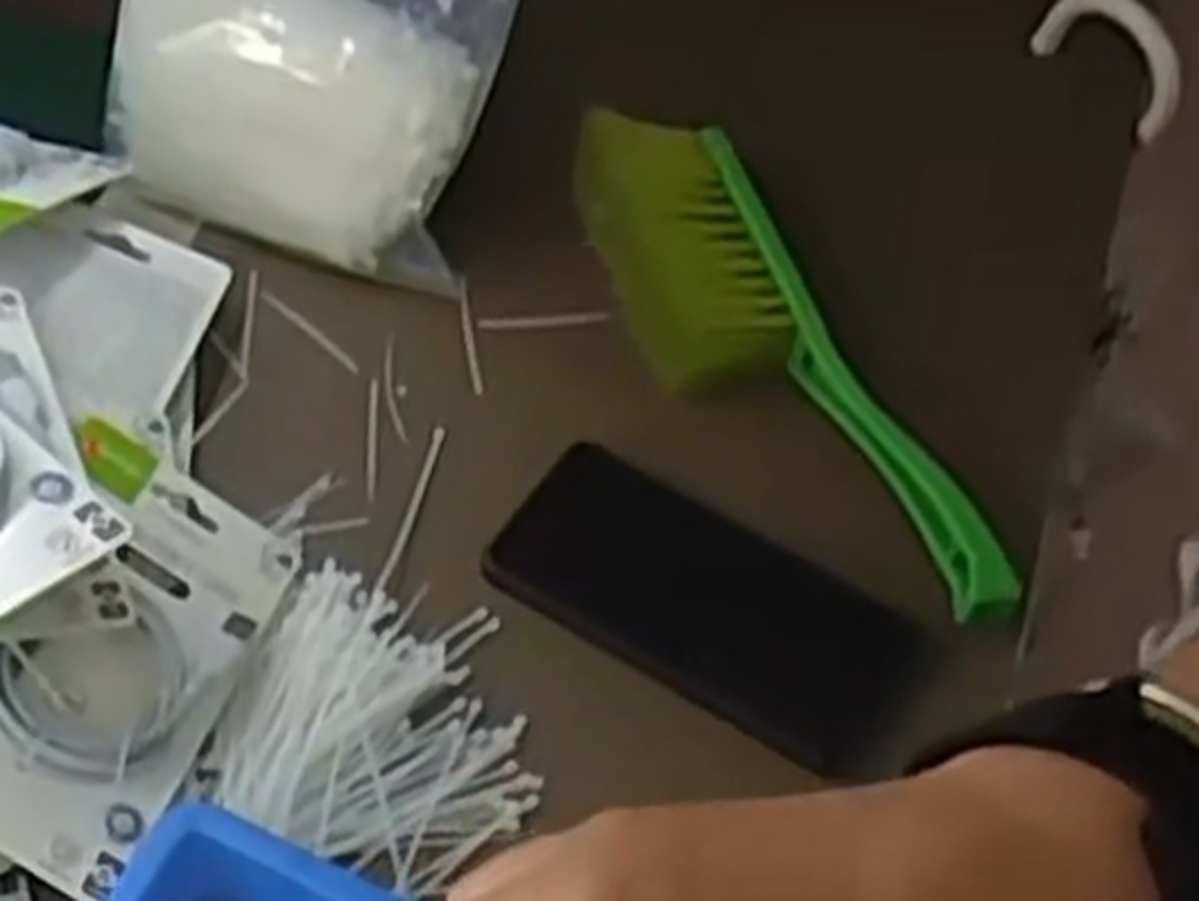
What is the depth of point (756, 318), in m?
0.679
